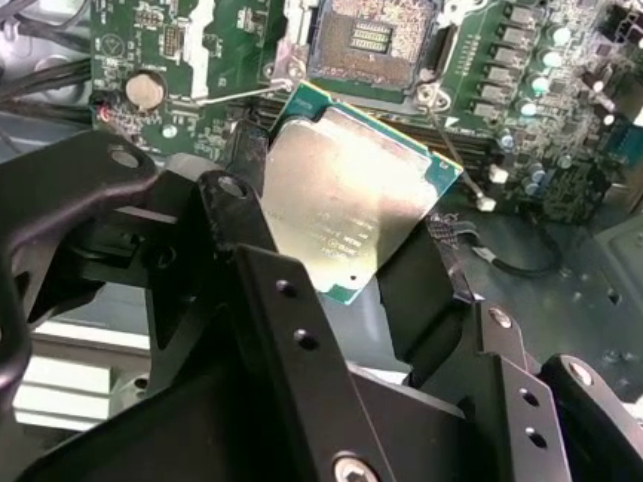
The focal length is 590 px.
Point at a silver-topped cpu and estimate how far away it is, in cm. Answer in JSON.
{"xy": [349, 208], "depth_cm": 14.4}
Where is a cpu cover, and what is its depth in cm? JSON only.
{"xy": [241, 25], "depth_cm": 30.1}
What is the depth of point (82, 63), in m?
0.327
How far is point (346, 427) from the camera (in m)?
0.069
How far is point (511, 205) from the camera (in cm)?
35.8
